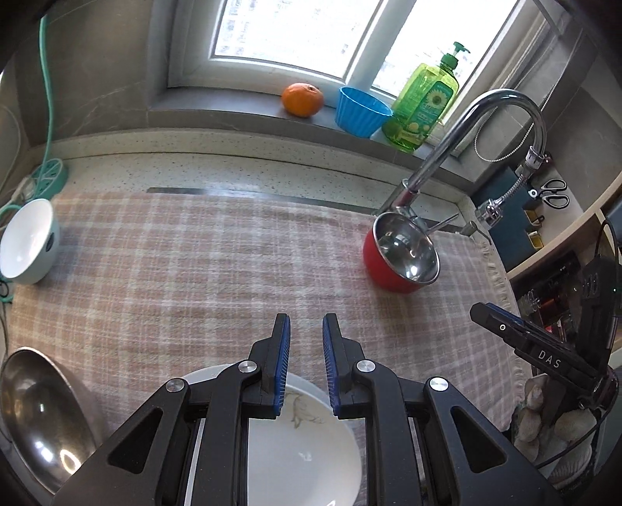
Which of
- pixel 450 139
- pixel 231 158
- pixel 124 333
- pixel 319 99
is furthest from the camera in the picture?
pixel 231 158

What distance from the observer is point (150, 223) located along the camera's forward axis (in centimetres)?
25.3

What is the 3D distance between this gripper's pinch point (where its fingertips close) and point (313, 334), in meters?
0.126

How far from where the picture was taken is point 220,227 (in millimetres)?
282

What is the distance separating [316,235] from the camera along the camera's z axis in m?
0.323

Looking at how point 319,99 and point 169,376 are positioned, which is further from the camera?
point 319,99

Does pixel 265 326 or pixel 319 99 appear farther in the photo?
pixel 319 99

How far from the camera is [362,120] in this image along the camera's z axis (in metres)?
0.373

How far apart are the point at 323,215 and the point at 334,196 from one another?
0.106m

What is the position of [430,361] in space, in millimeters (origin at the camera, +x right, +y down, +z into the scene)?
(174, 143, 281)

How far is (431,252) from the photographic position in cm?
30.7

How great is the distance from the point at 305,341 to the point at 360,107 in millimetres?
377

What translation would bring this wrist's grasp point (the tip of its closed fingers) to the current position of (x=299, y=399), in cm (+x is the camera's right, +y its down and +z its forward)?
(-0.6, 8.0, 4.1)

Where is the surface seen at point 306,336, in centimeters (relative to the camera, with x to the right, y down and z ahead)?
(0.0, 8.2, 24.5)

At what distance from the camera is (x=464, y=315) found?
344 mm

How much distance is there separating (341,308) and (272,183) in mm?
242

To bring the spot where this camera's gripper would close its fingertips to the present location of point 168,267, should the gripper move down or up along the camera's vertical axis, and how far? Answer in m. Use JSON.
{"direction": "up", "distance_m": 0.025}

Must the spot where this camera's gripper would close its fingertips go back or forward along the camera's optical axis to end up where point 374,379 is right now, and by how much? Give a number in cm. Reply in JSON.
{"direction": "back", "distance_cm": 6.2}

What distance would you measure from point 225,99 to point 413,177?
0.358m

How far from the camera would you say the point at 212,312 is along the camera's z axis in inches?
8.91

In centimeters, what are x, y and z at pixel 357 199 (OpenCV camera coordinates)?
(9.8, -11.3, 44.3)

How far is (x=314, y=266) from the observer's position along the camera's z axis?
0.969 ft

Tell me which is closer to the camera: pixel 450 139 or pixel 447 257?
pixel 450 139

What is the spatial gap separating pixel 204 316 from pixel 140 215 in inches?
6.41

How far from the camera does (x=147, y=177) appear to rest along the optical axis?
1.051ft

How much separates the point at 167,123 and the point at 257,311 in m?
0.359

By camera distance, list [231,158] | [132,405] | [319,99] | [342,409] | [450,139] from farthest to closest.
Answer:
[231,158] > [319,99] > [450,139] > [132,405] > [342,409]
